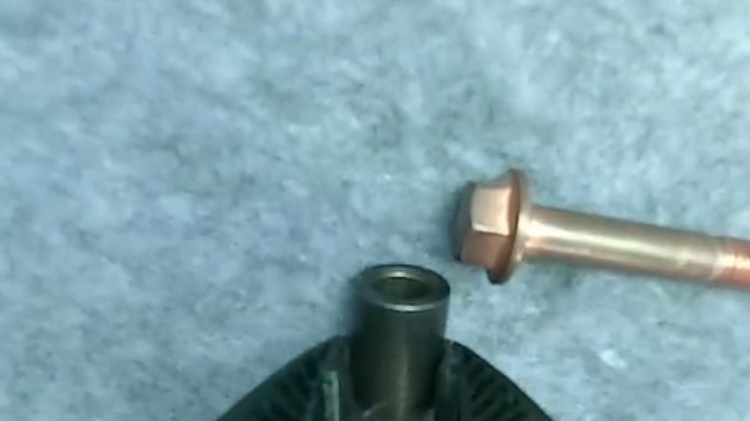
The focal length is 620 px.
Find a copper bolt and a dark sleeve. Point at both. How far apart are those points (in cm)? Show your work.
Copper bolt: at (628, 247), depth ≈ 11.0 cm
Dark sleeve: at (399, 341), depth ≈ 10.7 cm
Offset across the image ≈ 4.3 cm
Depth offset = 11.0 − 10.7 = 0.3 cm
Straight-line distance = √(offset across the image² + depth offset²) = √(4.3² + 0.3²) = 4.3 cm
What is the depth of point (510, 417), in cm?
10.2
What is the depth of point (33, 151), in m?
0.12
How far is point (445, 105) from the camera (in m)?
0.11
